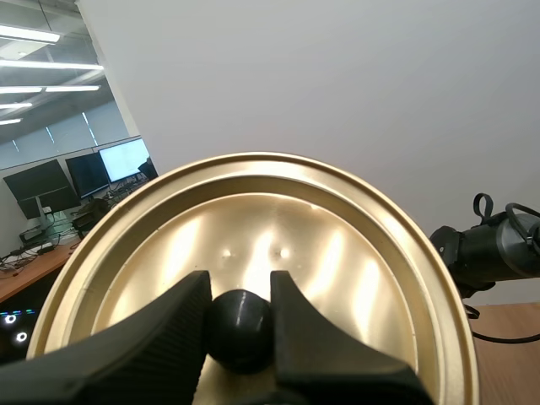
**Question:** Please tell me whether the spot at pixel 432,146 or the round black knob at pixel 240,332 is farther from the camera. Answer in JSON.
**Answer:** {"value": "spot at pixel 432,146"}

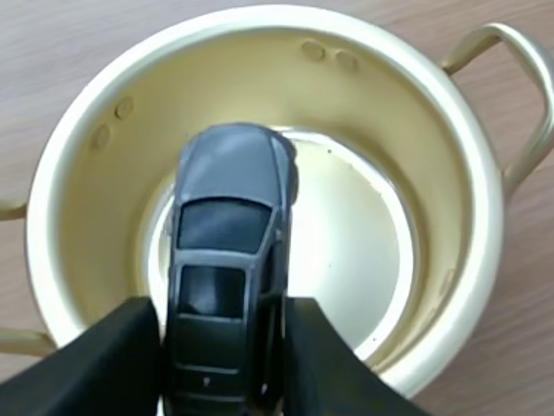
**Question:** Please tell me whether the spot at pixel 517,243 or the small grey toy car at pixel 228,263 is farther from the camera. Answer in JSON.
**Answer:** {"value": "spot at pixel 517,243"}

